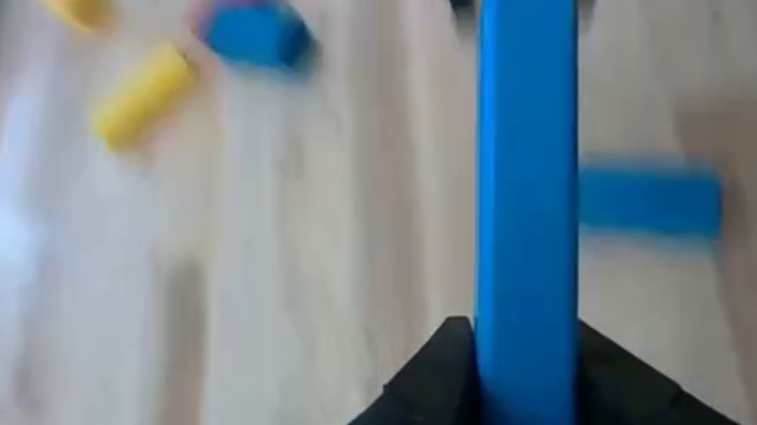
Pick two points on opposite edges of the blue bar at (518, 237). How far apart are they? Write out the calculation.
Real size ≈ 1.5 cm
Edge pixels: (479, 237), (578, 238)
Size in pixels = sqrt((578 - 479)^2 + (238 - 237)^2) = 99 px
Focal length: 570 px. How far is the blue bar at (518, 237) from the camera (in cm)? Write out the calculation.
Depth = focal length * real size / size in pixels = 570 * 1.5 / 99 = 8.6 cm
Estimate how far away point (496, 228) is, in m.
0.085
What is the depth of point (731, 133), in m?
0.272
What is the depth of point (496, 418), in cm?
8.1
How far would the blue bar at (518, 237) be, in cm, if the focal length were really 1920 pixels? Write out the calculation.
Depth = focal length * real size / size in pixels = 1920 * 1.5 / 99 = 29.1 cm
